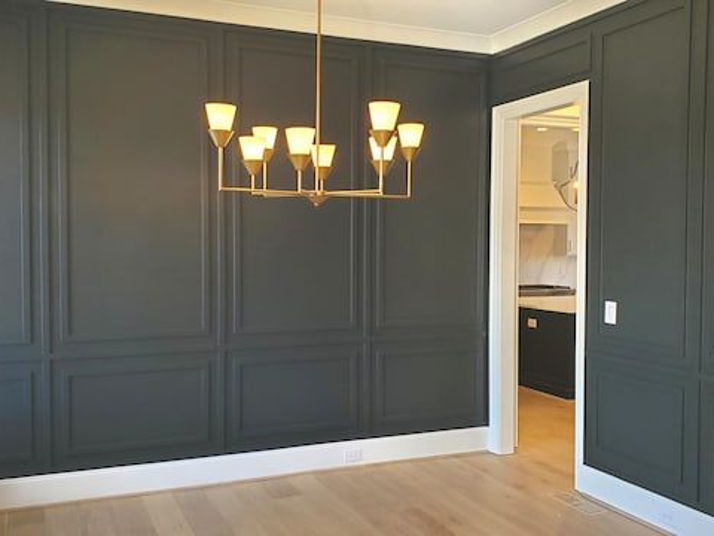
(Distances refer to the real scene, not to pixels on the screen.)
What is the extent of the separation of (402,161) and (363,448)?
6.62ft

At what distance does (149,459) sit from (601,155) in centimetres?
329

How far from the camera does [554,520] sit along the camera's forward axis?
13.2 feet

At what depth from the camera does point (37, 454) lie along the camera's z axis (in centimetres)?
421

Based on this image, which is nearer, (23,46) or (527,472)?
(23,46)

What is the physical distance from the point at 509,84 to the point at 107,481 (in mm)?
3722

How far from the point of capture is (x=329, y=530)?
12.7 ft

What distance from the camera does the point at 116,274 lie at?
14.3ft

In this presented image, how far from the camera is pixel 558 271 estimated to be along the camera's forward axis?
30.0 feet

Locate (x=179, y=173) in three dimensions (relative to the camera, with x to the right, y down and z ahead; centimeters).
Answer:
(-110, -58, 446)

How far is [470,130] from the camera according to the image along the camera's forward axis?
5.28 m

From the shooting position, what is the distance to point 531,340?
760 cm

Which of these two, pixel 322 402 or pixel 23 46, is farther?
pixel 322 402

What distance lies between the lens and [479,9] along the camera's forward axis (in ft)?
15.2

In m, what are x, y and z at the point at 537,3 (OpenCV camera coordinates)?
(1.12, -1.63, 4.49)

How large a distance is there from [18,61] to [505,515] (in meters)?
3.76

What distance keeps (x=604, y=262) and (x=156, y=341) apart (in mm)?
2735

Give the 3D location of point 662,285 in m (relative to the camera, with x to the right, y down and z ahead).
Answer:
(1.63, 0.09, 3.88)

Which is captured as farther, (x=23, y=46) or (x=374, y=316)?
(x=374, y=316)

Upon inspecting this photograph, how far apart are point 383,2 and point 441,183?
1.34m

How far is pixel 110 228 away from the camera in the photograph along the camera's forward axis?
4316 mm
